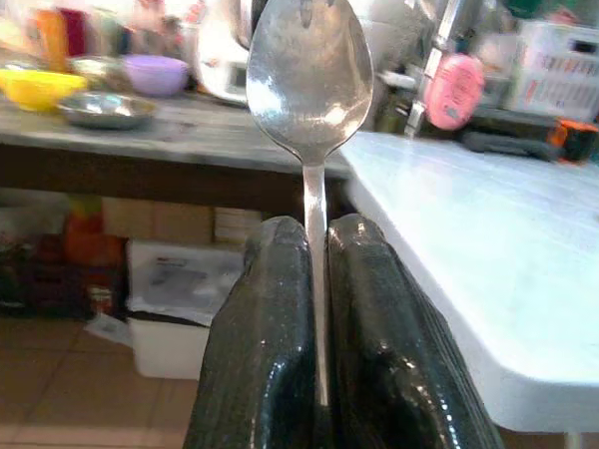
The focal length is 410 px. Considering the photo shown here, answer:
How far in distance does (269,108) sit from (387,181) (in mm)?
469

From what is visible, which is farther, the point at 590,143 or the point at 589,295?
the point at 590,143

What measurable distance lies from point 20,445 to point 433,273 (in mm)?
992

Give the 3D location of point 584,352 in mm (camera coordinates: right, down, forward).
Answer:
(180, 81, 258)

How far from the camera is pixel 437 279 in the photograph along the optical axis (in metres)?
0.33

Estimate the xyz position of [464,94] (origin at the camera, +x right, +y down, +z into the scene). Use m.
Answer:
(0.350, -0.277, 0.858)

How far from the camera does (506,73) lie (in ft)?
3.09

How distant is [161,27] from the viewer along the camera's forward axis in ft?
3.25

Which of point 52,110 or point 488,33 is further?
point 488,33

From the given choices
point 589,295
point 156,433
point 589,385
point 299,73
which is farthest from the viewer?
point 156,433

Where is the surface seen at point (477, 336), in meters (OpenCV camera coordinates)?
(0.118, 0.074, 0.269)

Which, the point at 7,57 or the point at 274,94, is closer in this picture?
the point at 274,94

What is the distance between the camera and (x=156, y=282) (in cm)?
101.3

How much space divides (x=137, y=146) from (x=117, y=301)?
2.660 ft

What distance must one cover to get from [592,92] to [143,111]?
0.98 m

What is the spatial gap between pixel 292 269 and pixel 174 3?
1.24 m

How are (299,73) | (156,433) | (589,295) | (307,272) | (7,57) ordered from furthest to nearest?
(156,433)
(7,57)
(589,295)
(299,73)
(307,272)

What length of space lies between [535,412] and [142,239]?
1077mm

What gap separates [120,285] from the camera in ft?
3.95

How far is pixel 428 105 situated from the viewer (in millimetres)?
860

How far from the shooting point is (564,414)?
234mm

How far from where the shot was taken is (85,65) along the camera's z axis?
87.8 cm

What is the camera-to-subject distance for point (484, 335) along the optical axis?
0.27 metres
